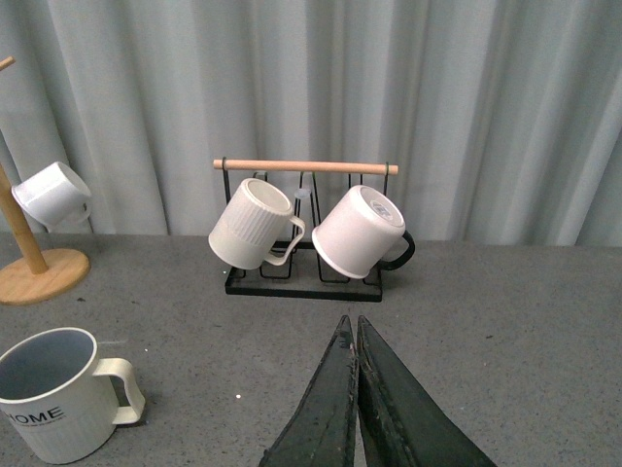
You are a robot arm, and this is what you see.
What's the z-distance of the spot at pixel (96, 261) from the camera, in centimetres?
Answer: 64 centimetres
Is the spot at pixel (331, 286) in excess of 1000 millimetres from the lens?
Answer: No
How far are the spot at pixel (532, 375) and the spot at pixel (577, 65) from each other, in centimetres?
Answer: 44 centimetres
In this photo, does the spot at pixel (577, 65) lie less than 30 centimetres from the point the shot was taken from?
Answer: No
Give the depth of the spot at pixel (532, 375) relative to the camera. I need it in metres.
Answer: 0.43 metres
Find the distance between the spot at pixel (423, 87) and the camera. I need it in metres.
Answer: 0.61 metres
